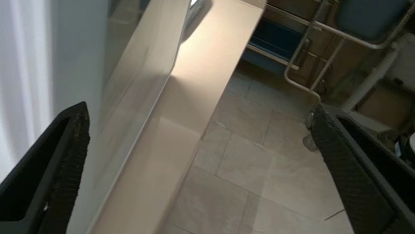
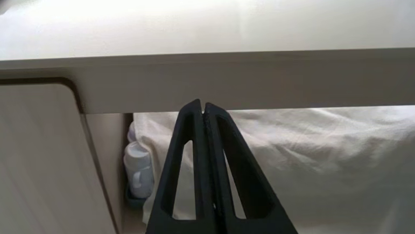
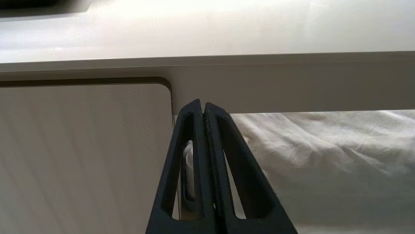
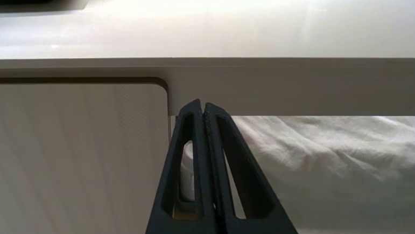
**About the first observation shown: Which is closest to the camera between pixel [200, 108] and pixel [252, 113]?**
pixel [200, 108]

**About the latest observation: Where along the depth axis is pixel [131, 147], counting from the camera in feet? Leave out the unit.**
1.8

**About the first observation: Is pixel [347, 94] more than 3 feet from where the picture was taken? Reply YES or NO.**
YES

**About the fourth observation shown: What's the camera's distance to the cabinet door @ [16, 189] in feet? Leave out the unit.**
2.0

